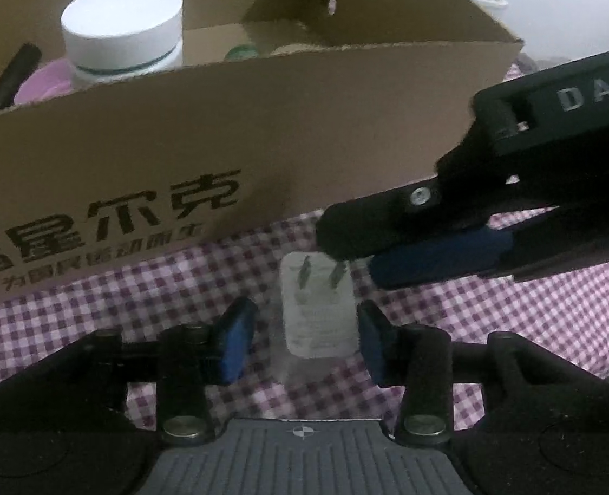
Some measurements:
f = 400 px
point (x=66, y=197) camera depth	0.127 m
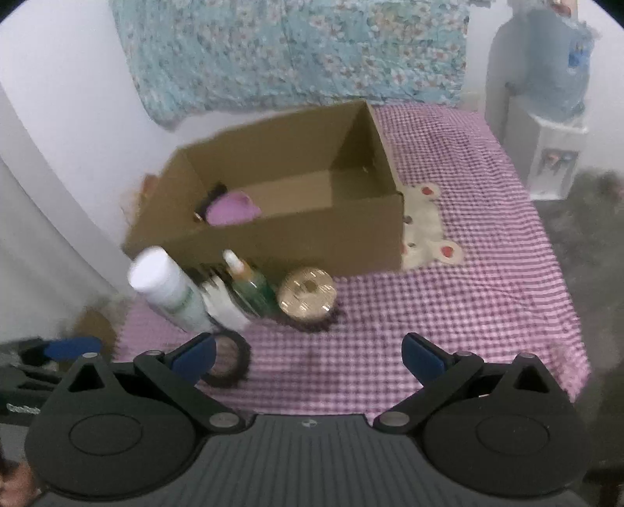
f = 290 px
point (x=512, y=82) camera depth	0.714 m
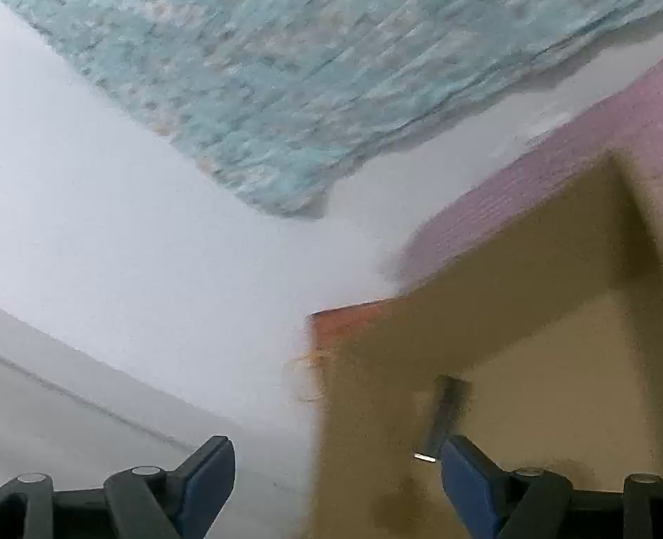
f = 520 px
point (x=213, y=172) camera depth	1.185 m
